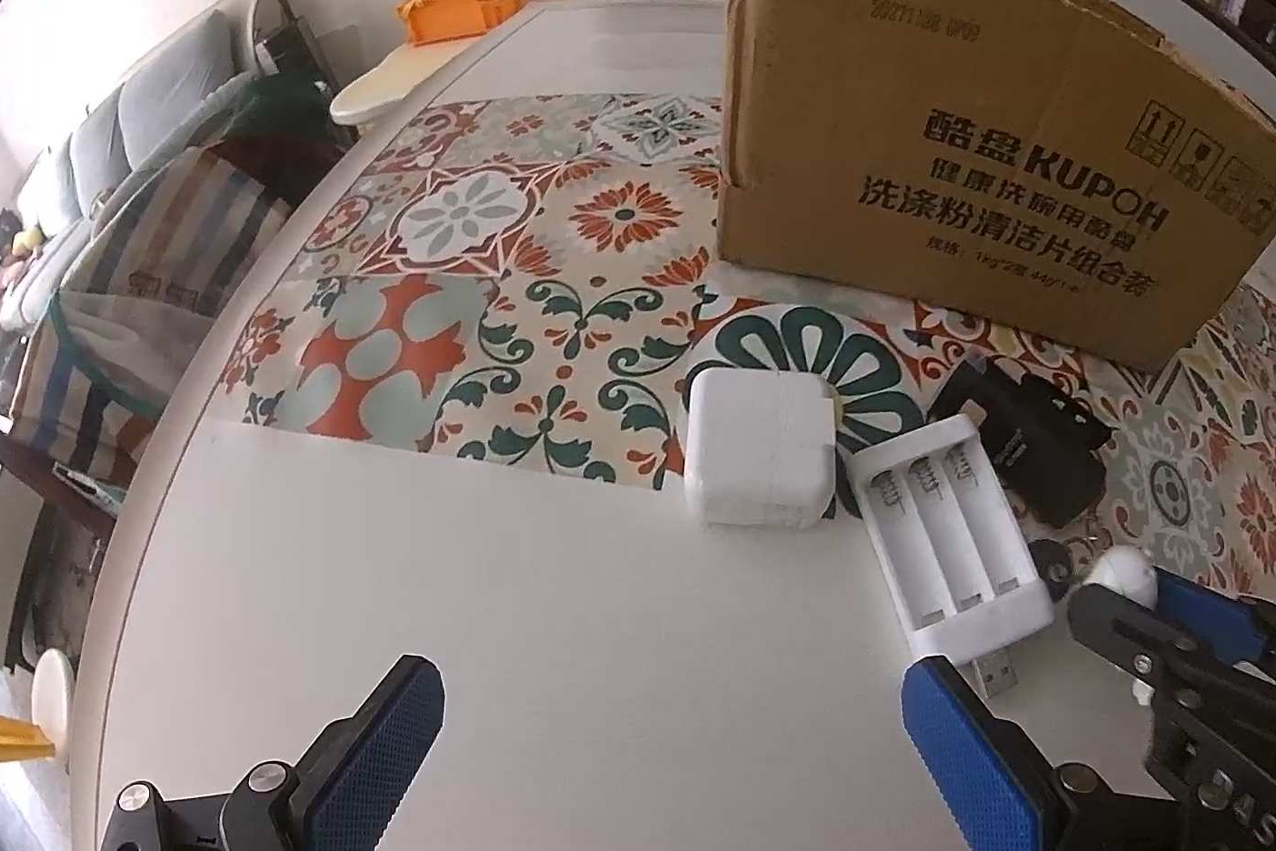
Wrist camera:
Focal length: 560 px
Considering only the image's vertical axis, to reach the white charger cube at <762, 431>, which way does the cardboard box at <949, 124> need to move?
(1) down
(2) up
1
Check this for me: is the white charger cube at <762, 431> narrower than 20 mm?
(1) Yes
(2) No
2
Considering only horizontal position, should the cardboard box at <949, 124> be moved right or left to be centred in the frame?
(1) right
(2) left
2
